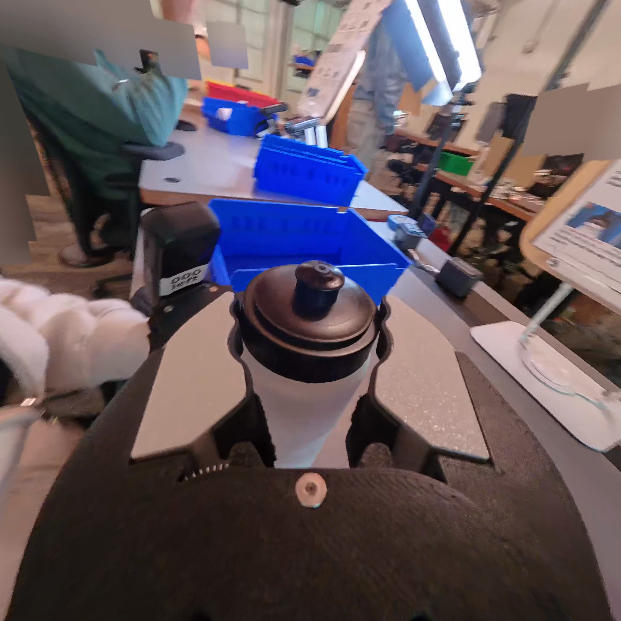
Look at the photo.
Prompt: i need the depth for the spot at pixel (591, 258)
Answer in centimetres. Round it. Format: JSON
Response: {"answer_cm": 36}

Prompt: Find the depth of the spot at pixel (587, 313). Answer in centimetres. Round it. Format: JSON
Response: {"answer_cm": 203}

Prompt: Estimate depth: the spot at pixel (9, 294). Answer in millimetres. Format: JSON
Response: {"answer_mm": 248}

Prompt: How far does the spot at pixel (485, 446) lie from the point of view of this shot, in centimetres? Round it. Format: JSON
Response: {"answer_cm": 6}

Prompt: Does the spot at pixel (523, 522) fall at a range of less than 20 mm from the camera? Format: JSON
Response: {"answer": false}

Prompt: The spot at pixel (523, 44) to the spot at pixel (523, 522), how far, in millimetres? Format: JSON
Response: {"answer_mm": 6257}

